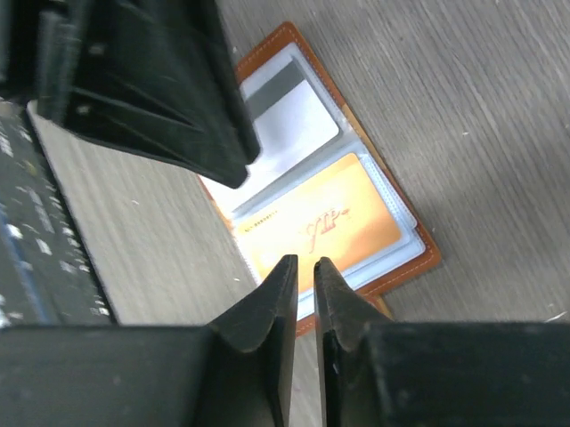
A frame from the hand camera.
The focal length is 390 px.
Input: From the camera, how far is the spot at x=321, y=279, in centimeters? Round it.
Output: Roughly 11 cm.
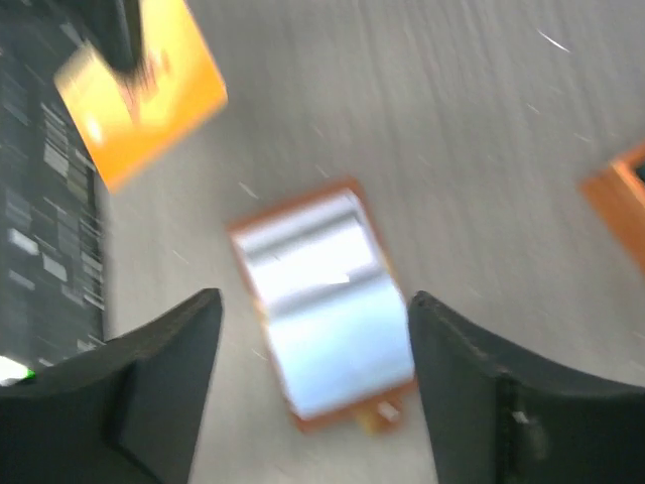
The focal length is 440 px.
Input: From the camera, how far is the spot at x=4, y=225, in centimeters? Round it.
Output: Roughly 33 cm.
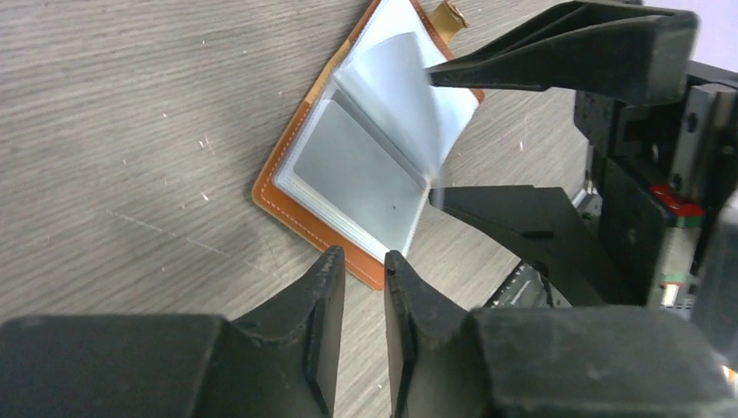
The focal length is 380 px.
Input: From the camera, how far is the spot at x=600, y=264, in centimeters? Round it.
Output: Roughly 16 cm.
